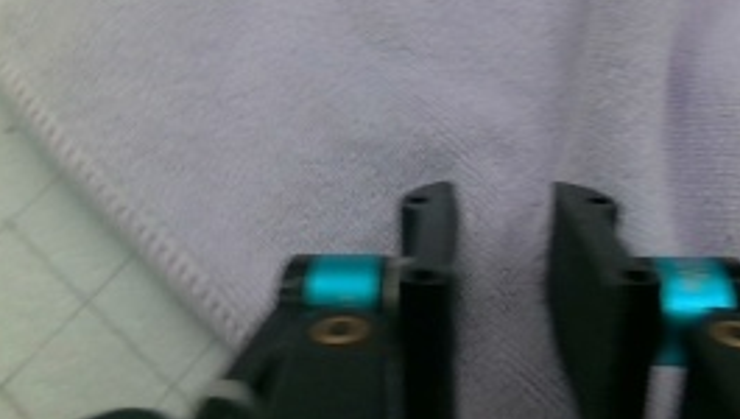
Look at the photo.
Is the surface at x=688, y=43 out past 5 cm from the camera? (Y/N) Y
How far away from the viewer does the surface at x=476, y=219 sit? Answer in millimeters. 98 mm
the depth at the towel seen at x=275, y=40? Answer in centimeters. 11.6 cm
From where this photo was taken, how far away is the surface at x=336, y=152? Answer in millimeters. 104 mm
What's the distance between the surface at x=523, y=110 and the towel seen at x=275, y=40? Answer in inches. 1.9 in
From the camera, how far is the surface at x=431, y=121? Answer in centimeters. 10.4 cm
